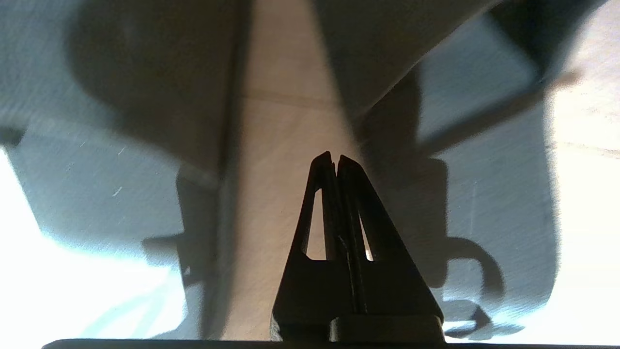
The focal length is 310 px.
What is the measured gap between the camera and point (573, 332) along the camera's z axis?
185mm

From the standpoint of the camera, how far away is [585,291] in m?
0.177

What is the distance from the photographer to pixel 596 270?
174 mm
